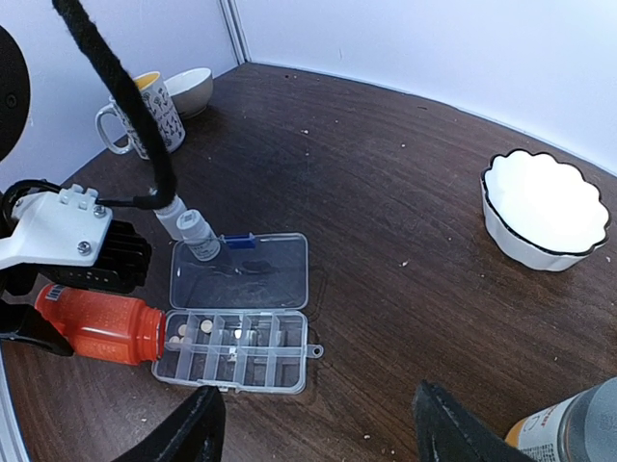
Compared with the orange bottle, the jaws are further to the right in the image.
If the white scalloped bowl at pixel [547, 217] were picked up and set down at the orange bottle, it would have traveled across the image to the left.
Sliding the white scalloped bowl at pixel [547, 217] over to the orange bottle would move it in the image in this vertical direction: down.
Pushing the orange bottle to the white scalloped bowl at pixel [547, 217] moves it, in depth from the camera, farther
